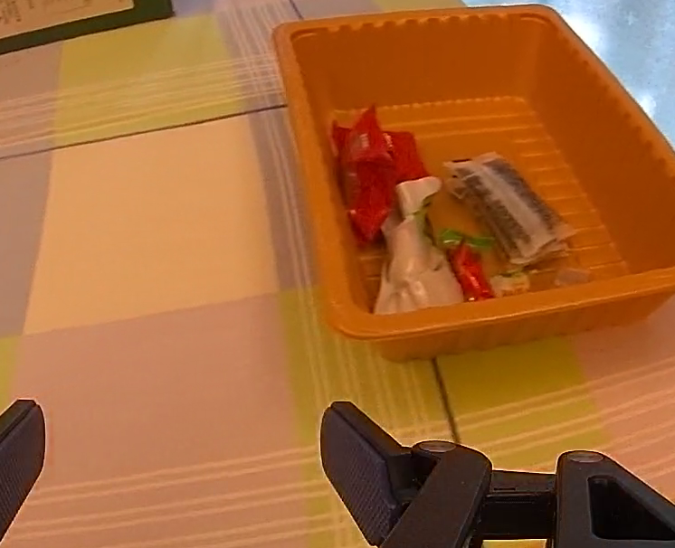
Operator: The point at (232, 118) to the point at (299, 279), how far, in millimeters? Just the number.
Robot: 165
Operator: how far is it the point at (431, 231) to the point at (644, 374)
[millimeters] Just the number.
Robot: 143
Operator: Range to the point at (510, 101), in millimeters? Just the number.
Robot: 495
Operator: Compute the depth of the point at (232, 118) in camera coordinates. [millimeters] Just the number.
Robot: 485
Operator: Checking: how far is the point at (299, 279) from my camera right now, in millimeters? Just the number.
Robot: 381
